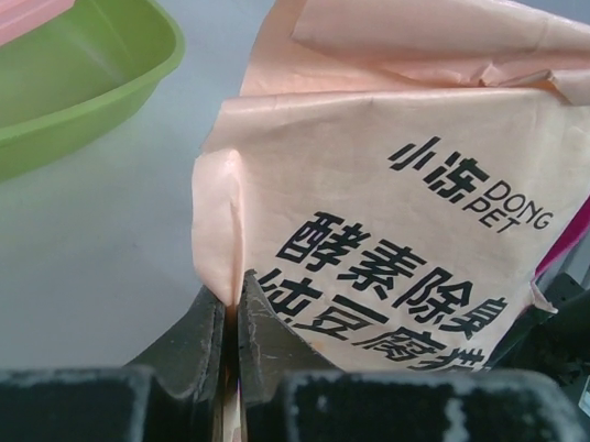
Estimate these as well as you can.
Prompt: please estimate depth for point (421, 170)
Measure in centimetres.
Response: That's 13.8cm.

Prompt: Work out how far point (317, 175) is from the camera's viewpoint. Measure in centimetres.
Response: I'd estimate 13.2cm.

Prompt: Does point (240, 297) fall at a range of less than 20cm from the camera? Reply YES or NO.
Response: YES

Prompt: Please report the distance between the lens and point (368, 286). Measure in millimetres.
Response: It's 157mm away.

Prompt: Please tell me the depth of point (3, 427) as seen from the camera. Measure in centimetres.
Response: Point (3, 427) sits about 2.9cm away.

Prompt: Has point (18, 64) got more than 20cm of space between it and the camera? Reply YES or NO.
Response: YES

